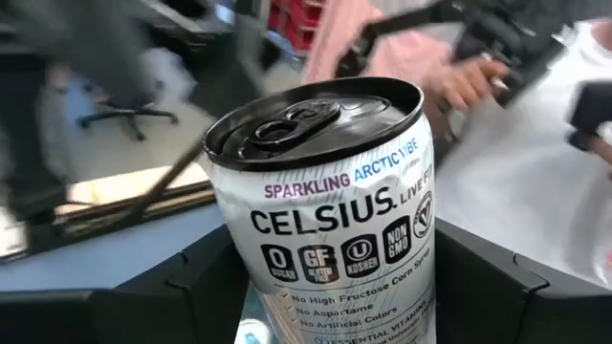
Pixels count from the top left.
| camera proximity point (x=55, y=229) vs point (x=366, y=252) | point (x=366, y=252) |
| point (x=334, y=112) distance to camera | 8.4 centimetres |
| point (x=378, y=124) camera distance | 7.7 centimetres |
